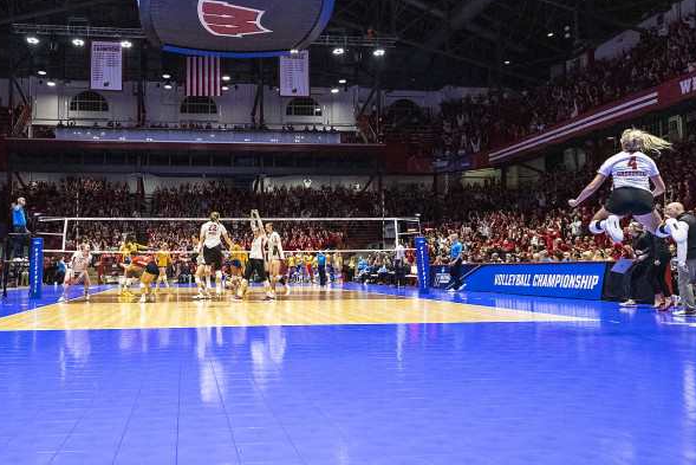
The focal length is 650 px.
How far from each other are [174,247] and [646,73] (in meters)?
19.7

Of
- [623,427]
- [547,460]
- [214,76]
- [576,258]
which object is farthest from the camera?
[214,76]

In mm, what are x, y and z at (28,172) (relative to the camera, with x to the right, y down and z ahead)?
(-17637, -3327, 34356)

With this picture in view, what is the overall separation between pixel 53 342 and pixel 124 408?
3706 mm

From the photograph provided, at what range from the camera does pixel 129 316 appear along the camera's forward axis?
10.4m

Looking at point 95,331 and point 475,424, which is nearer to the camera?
point 475,424

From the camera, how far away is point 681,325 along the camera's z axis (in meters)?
9.20

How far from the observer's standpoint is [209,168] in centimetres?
3617

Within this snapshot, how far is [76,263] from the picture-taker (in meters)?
15.8

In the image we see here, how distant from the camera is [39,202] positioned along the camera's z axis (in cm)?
3174

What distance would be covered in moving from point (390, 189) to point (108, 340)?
31056 mm

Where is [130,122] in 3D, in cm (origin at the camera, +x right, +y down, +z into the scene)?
(-1245, -628, 3613)

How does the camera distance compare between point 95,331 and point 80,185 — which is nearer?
point 95,331

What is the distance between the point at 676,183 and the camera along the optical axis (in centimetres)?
2287

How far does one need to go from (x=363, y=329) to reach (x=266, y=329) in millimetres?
1254

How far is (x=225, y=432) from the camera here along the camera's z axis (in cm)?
333

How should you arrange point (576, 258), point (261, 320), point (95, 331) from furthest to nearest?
point (576, 258) → point (261, 320) → point (95, 331)

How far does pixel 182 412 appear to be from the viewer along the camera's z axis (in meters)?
3.76

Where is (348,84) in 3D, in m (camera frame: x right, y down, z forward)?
(-0.11, -8.90, 39.56)

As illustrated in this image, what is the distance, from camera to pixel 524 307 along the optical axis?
1302cm

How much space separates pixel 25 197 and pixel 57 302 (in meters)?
20.2

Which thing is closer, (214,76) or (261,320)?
(261,320)

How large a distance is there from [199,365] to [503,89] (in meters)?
36.6
